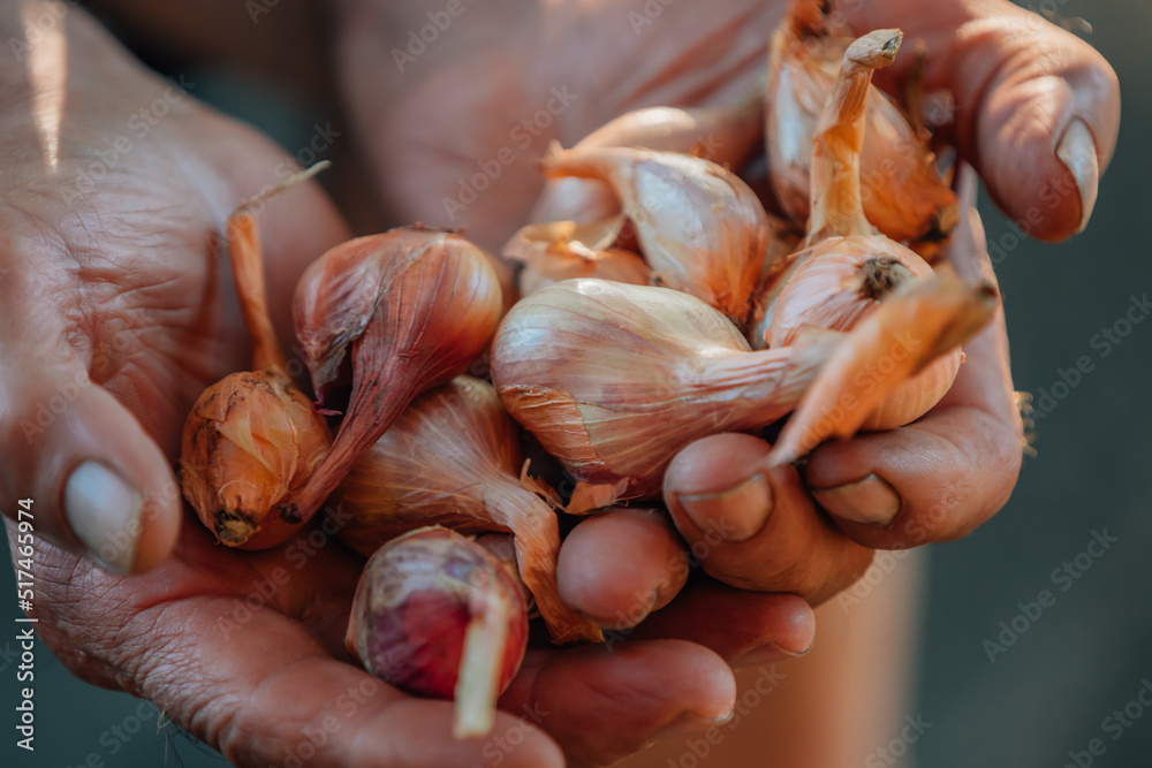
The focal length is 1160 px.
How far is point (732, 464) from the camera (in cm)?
17.6
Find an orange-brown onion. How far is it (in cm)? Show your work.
Location: (635, 377)
Edge pixels: (492, 370), (805, 386)
Apparent size = √((805 - 492)² + (386 - 370)²) = 313 px
Actual size ≈ 5.2 cm
Distance from the camera = focal length × actual size / apparent size = 1160 × 5.2 / 313 = 19.3 cm
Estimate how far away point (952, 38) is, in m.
0.273
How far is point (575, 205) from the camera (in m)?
0.259
